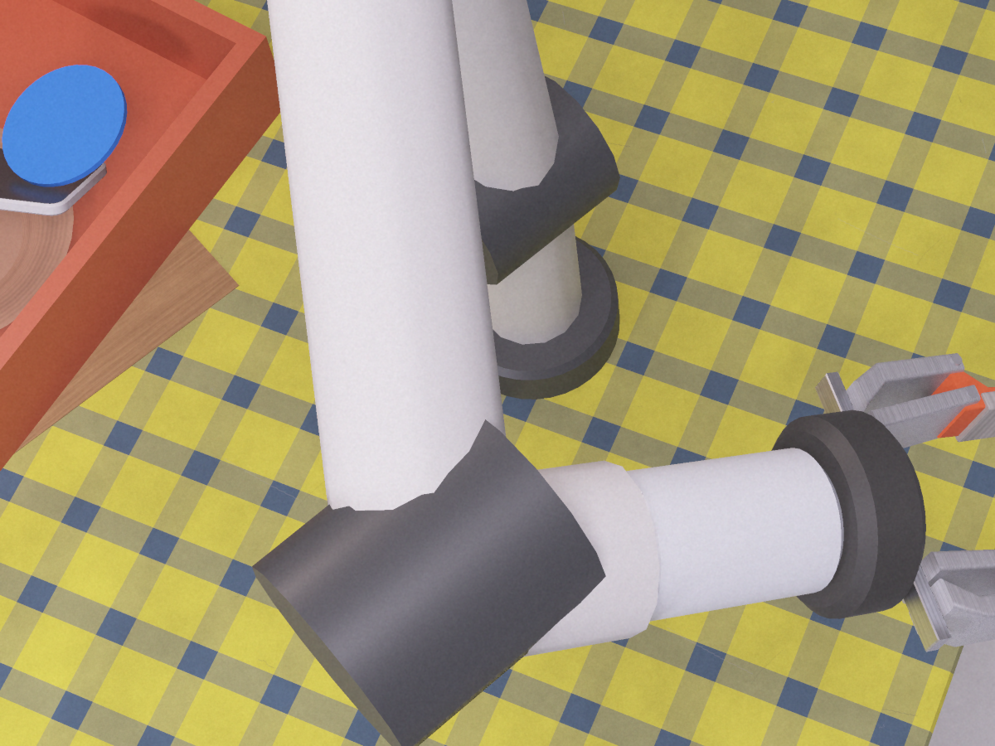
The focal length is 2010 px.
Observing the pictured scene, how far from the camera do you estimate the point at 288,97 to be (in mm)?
659

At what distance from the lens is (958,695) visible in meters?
1.868

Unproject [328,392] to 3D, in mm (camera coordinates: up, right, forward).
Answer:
(-6, -55, 653)

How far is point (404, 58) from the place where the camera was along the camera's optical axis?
64.8 cm

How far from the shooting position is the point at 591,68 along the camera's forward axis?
52.19 inches

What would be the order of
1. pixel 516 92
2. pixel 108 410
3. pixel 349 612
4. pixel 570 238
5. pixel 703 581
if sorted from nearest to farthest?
pixel 349 612 → pixel 703 581 → pixel 516 92 → pixel 570 238 → pixel 108 410

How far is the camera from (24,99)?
50.51 inches

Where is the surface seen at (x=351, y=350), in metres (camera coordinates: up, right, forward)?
(0.007, -0.047, 0.645)

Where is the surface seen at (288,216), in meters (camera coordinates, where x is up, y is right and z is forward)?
(0.101, -0.135, 1.297)

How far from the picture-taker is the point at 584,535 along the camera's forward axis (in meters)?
0.644

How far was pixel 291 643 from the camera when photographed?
3.837ft

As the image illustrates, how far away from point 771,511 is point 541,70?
15.04 inches

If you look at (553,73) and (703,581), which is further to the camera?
(553,73)

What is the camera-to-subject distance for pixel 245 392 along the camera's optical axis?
124.4cm

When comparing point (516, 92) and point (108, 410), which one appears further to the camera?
point (108, 410)

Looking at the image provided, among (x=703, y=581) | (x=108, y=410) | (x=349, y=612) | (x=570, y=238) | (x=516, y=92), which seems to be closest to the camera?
(x=349, y=612)

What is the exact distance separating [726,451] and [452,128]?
57.5 centimetres

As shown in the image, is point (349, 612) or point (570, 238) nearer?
point (349, 612)

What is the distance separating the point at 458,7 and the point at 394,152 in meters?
0.301

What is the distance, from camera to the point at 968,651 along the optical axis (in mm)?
1885

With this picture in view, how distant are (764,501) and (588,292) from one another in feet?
1.742

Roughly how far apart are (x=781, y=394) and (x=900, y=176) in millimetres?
171

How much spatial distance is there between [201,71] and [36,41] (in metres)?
0.125
